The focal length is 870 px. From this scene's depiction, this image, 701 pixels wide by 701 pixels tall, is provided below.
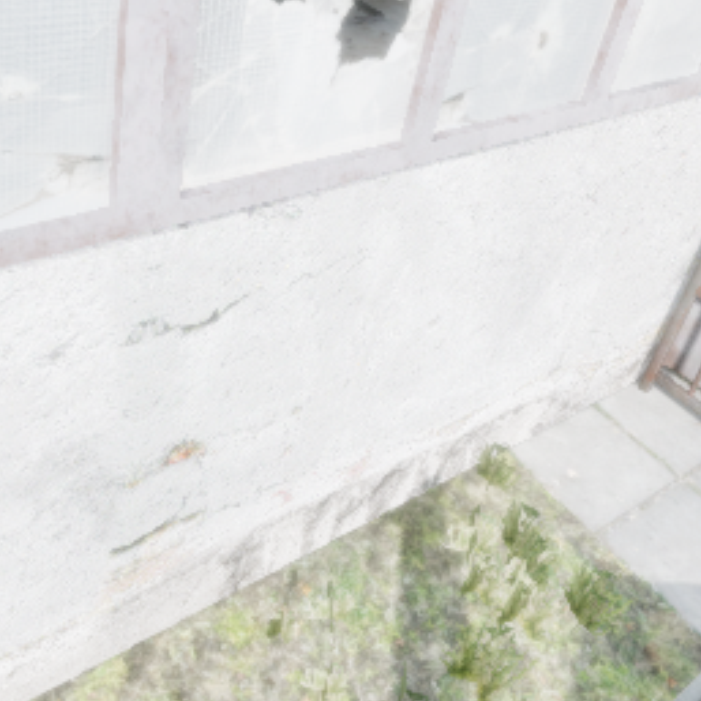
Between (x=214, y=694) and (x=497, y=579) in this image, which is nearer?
(x=214, y=694)

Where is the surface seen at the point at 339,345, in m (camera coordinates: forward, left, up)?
(4.41, 0.07, 0.06)

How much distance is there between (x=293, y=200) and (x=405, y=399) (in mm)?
1960

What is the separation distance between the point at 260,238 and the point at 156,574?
6.65 ft

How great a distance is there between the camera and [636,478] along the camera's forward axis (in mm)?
6686

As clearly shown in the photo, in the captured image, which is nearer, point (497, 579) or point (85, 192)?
point (497, 579)

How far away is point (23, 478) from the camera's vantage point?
11.7 ft

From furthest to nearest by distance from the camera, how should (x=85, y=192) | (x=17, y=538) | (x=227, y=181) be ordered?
(x=85, y=192) > (x=17, y=538) > (x=227, y=181)

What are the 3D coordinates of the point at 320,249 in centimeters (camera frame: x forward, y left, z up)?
(383, 14, 46)

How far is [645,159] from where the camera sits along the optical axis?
5.23 m

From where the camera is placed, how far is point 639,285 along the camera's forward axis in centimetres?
634

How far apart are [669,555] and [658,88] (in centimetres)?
305

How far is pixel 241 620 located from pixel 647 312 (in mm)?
3648

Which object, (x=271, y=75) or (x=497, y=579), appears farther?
(x=271, y=75)

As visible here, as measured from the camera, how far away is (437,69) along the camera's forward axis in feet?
11.8

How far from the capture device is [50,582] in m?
4.13

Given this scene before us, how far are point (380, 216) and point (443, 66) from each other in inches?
28.8

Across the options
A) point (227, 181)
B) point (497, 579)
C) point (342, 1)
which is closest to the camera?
point (227, 181)

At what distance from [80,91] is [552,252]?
619cm

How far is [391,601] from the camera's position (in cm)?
553

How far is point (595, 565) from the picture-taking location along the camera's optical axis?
19.8 feet

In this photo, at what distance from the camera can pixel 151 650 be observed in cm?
498

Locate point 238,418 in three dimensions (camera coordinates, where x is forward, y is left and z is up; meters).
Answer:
(4.26, 0.55, -0.29)
